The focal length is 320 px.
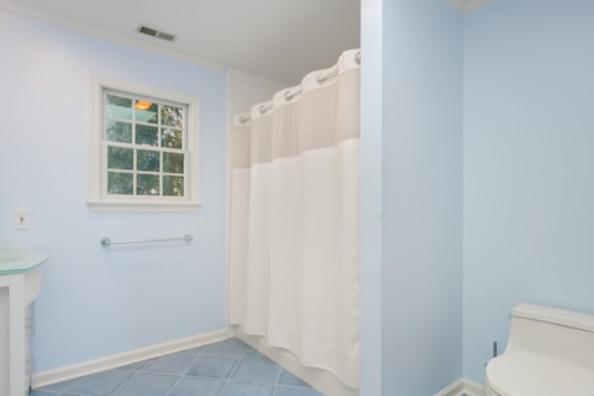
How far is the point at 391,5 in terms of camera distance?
160 centimetres

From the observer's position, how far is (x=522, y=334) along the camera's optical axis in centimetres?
164

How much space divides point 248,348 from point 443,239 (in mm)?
1641

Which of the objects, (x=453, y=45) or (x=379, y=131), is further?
(x=453, y=45)

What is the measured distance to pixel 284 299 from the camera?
213cm

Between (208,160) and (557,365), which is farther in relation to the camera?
(208,160)

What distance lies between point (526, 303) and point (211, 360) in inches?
77.4

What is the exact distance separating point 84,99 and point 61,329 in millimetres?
1493

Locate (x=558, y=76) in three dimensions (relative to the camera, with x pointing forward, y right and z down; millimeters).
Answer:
(1755, 1268, -591)

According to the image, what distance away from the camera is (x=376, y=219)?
4.98 ft

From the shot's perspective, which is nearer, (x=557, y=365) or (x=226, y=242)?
(x=557, y=365)

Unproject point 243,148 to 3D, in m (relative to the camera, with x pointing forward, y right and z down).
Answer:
(2.63, -0.46, -0.40)

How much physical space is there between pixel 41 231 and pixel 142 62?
1341 mm

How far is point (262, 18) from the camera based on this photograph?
2.06 m

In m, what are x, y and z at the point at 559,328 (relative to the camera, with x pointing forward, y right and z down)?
(1.56, 1.17, 0.60)

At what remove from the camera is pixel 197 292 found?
8.06 feet

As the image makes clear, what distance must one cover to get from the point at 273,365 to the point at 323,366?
1.67ft

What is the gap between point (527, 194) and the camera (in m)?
1.82

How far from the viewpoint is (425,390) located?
171 centimetres

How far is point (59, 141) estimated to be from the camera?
1.88 m

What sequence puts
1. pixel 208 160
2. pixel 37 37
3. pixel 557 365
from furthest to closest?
pixel 208 160 > pixel 37 37 > pixel 557 365

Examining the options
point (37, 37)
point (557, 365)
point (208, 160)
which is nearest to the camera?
point (557, 365)

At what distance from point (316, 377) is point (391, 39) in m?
1.90
